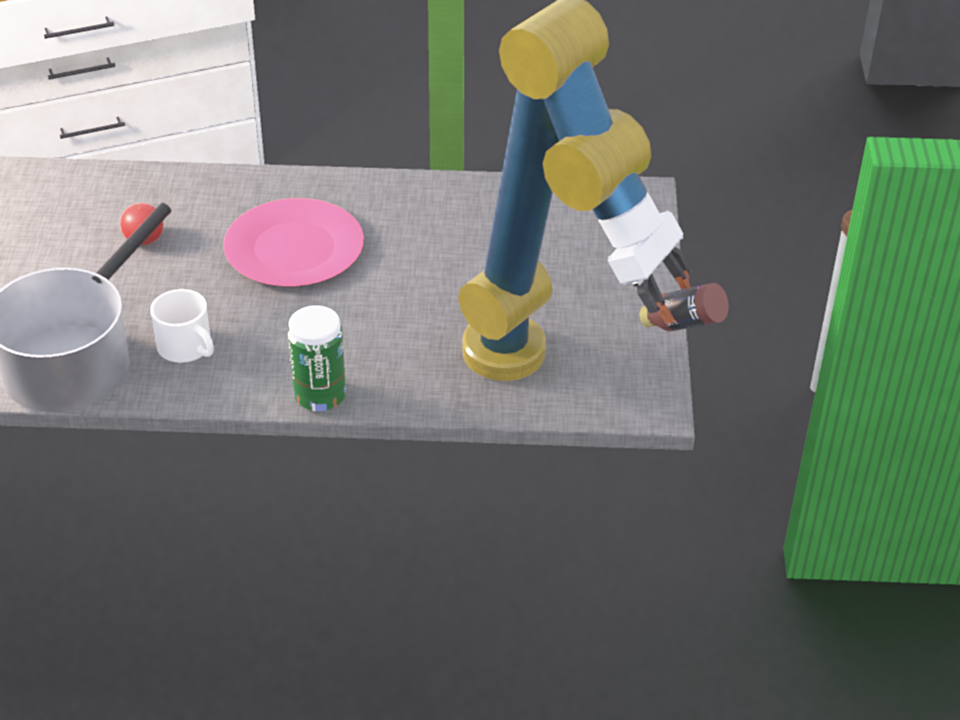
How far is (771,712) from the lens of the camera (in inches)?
116.86

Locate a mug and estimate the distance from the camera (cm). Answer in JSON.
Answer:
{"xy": [181, 326], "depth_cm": 252.2}

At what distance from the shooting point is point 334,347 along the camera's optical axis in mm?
2418

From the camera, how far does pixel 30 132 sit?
3804mm

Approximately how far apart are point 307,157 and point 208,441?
3.269 ft

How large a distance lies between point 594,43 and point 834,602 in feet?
4.675

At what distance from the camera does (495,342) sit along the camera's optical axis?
2528 millimetres

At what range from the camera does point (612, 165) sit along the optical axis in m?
2.137

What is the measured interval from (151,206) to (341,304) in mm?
370

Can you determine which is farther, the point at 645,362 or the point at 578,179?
the point at 645,362

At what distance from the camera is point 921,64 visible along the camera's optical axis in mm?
4380

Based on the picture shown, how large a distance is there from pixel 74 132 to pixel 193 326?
1445mm

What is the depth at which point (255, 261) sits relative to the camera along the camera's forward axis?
2740 mm

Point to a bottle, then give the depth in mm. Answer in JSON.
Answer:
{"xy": [690, 308], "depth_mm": 2219}

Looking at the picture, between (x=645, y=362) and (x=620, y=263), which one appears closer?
(x=620, y=263)

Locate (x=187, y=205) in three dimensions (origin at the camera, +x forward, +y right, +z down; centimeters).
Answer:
(285.8, -50.0, -26.4)

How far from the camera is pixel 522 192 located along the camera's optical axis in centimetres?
230.4

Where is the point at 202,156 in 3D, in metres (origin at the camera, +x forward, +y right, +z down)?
(4.020, -0.667, -0.489)

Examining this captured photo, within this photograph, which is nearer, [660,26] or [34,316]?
[34,316]
